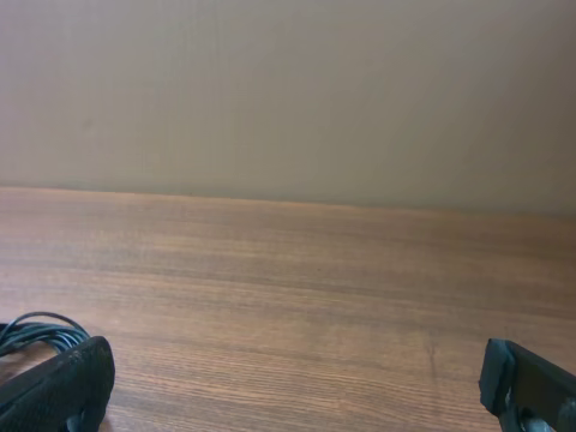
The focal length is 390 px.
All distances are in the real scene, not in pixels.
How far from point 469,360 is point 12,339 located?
39.3 centimetres

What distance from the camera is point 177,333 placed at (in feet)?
1.210

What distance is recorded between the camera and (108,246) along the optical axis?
51.8cm

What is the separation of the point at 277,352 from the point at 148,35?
0.492 meters

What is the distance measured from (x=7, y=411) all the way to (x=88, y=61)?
0.663 meters

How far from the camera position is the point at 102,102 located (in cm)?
63.7

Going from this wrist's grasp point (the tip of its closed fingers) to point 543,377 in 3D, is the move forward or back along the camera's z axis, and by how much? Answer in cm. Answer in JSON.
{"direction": "back", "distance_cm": 2.2}

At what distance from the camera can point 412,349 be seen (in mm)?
343

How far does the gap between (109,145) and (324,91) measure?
37.4 centimetres

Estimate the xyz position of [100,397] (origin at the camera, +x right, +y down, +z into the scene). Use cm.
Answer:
(-4.3, 4.2, 9.1)

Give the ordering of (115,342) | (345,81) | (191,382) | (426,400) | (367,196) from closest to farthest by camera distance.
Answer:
(426,400)
(191,382)
(115,342)
(345,81)
(367,196)

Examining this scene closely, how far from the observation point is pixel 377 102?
1.858 feet

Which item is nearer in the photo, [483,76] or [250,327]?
[250,327]

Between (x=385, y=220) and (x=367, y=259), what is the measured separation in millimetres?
123

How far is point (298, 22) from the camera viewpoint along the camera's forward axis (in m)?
0.536

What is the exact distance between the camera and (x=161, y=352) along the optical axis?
347mm

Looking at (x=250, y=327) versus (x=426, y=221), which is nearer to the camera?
(x=250, y=327)

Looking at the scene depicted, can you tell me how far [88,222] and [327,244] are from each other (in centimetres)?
35.5

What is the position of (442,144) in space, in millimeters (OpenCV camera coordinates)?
(234, -108, 577)

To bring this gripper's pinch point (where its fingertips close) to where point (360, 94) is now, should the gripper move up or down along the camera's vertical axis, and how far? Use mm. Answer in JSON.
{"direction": "up", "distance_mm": 213}

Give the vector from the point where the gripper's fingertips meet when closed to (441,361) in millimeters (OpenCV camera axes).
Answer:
(128, 91, 234)

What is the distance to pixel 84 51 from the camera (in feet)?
1.977

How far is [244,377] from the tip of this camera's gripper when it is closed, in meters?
0.248

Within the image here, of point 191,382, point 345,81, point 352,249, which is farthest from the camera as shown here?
point 345,81

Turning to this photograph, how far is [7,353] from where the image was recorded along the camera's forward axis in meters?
0.342

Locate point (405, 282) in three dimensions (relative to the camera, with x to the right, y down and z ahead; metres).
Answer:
(0.133, 0.075, 0.436)
